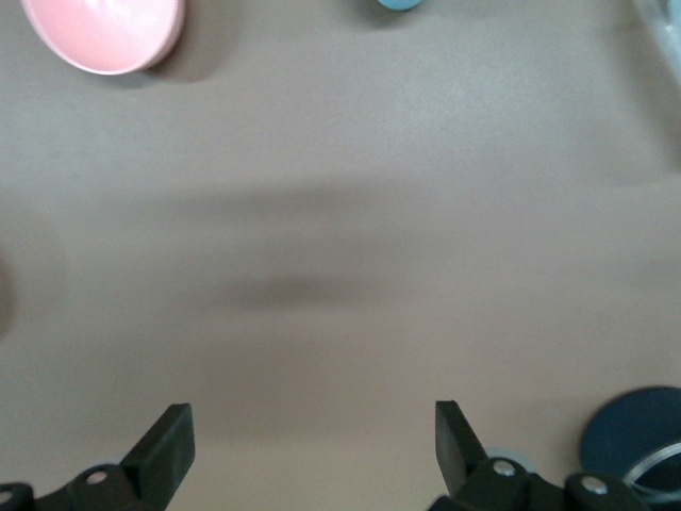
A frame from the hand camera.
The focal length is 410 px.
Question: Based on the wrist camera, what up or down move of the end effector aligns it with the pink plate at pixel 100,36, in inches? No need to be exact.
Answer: 10 up

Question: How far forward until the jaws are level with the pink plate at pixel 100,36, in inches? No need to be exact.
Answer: 10

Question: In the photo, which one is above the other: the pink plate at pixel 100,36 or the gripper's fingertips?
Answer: the pink plate at pixel 100,36

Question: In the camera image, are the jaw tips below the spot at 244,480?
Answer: no

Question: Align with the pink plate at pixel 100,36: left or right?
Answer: left

